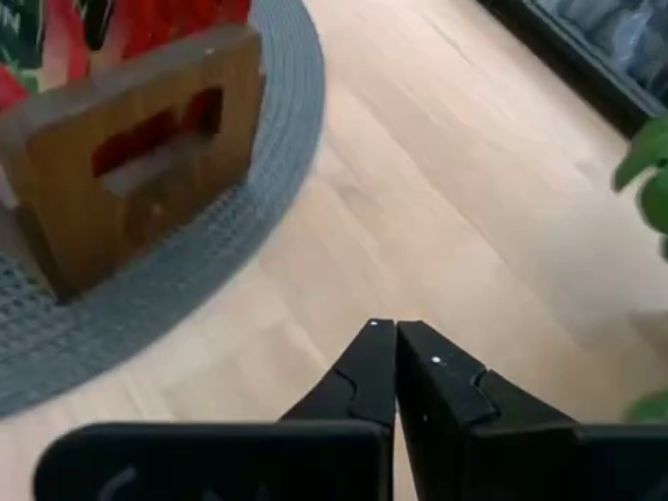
**Question:** does point <177, 358> exceed 5.7 cm in distance from the camera
(Y/N)
**Answer:** Y.

**Question:** Along the viewing direction, how far away is point <301, 267>? Tell me briefly.
**Answer:** Point <301, 267> sits 16.4 cm from the camera.

**Question:** Compute the depth of point <535, 137> in camera coordinates. Tell me briefly.
**Answer:** Point <535, 137> has a depth from the camera of 24.2 cm.

**Question:** Estimate how far point <535, 137> lies from point <177, 358> in the physical scene. Tell me briefly.
**Answer:** distance from point <177, 358> to point <535, 137> is roughly 20.9 cm

**Question:** Estimate depth: point <358, 404>. Use a full sentence.
**Answer:** From the look of it, point <358, 404> is 6.5 cm from the camera.

**Question:** depth of point <486, 188>
Tell me briefly.
**Answer:** The distance between the lens and point <486, 188> is 21.0 cm.

**Question:** Quick one: depth of point <503, 116>? Tell me briefly.
**Answer:** The range from the camera to point <503, 116> is 24.5 cm.

